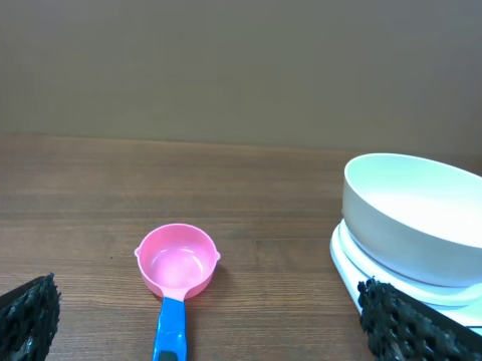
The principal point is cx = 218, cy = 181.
Q1. the fingertips are the origin. camera axes are x right, y down, z forward. where is the blue handle, in cm?
A1. (-3.5, 7.8, 15.6)

